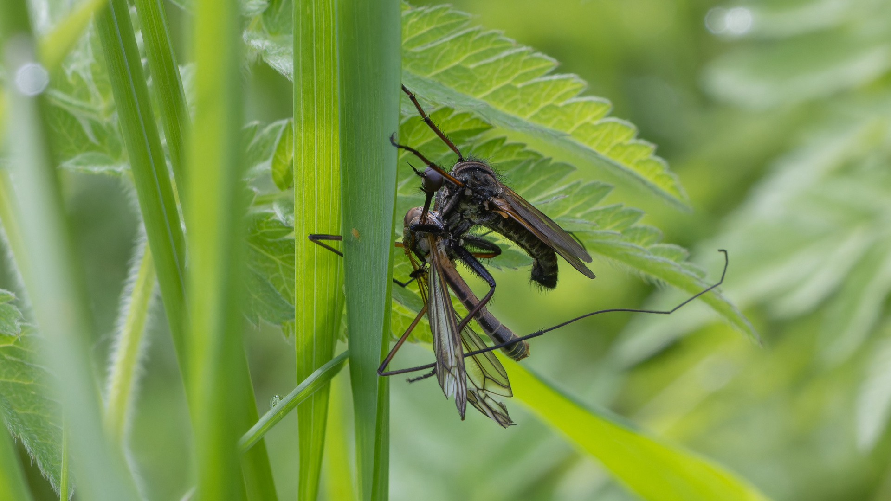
depth at the crane fly at (468, 339):
5.9 centimetres.
the serrated green leaf at (561, 208) range from camera:
5.5 centimetres.
